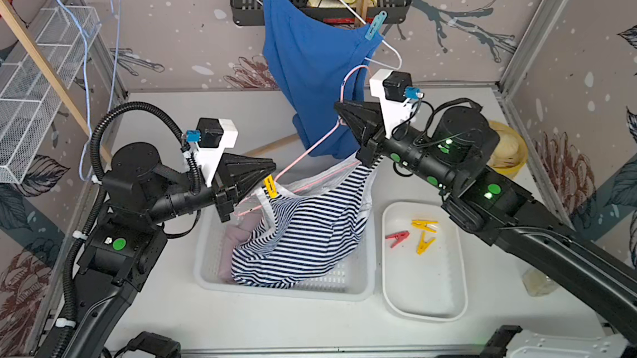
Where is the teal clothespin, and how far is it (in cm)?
(375, 28), 71.7 cm
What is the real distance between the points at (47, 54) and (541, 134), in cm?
126.0
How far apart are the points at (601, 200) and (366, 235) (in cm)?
55.2
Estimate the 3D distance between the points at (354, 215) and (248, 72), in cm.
59.5
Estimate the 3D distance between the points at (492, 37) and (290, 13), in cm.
68.6
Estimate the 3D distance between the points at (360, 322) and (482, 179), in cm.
44.1
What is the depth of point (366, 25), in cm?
72.6
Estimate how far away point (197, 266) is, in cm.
79.1
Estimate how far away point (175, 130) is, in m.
0.52
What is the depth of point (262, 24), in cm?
90.1
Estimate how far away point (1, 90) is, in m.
0.73
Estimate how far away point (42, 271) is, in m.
0.90
